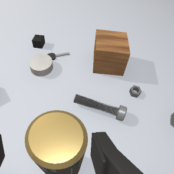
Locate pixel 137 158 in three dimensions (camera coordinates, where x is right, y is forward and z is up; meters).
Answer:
(0.083, 0.262, -0.112)

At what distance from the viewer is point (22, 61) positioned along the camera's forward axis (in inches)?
14.24

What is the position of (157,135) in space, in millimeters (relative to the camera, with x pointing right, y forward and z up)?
(123, 287, -83)

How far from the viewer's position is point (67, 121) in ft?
0.486

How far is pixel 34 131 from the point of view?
0.140 metres

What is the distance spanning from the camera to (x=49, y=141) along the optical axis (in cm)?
13.7

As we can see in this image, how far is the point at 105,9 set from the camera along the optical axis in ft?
1.656

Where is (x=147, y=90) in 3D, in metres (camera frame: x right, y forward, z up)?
(0.118, 0.340, -0.007)

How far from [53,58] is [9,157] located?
0.709 feet

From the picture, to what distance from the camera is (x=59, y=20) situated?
0.455 m

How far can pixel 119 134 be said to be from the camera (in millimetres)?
285

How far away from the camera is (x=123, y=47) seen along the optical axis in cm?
31.4

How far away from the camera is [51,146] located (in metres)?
0.134
